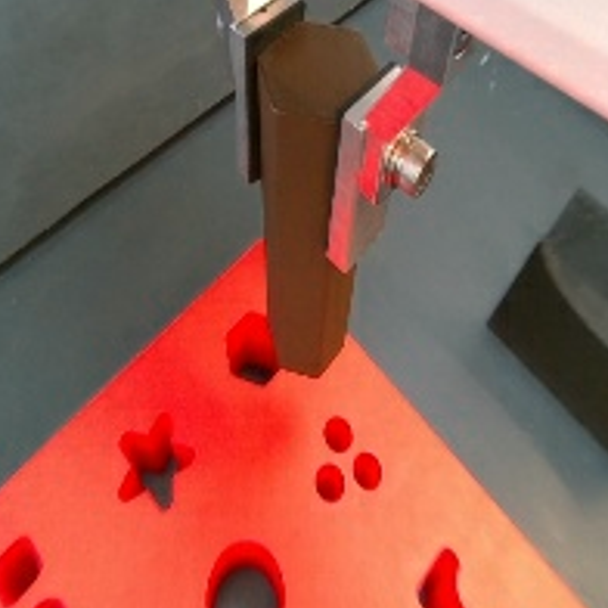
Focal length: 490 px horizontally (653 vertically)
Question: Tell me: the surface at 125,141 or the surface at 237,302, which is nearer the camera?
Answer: The surface at 237,302.

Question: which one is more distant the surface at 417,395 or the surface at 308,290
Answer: The surface at 417,395.

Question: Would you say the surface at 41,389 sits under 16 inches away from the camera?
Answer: Yes.

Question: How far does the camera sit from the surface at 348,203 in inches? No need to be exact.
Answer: 5 inches.

